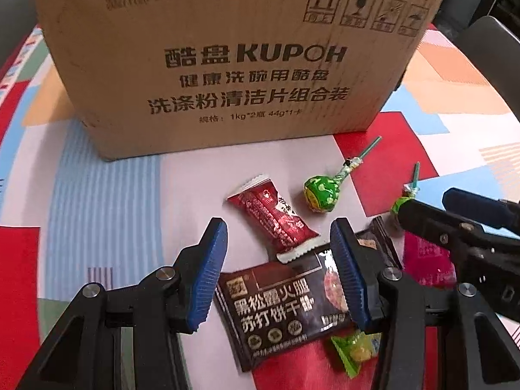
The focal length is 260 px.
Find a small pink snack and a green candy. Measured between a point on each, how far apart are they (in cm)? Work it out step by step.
Small pink snack: at (292, 238), depth ≈ 15.2 cm
Green candy: at (321, 190), depth ≈ 16.8 cm
Gap in the image plane ≈ 3.3 cm
Depth gap = 16.8 - 15.2 = 1.6 cm
Straight-line distance = √(gap in the image plane² + depth gap²) = √(3.3² + 1.6²) = 3.7 cm
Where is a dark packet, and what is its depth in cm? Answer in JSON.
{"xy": [276, 307], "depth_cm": 12.7}
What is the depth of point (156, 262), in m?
0.14
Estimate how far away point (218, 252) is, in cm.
10.3
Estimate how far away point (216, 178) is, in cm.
18.5
